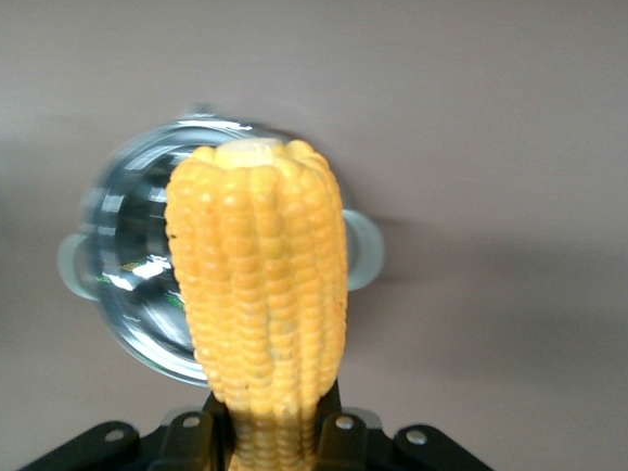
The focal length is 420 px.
Which one is deeper in the image, the point at (101,460) or the point at (123,64)?
the point at (123,64)
Depth of the point at (582,381) from the viewer?
44.1 centimetres
How do the point at (234,39) and the corn compare, which is closer to the camera?
the corn
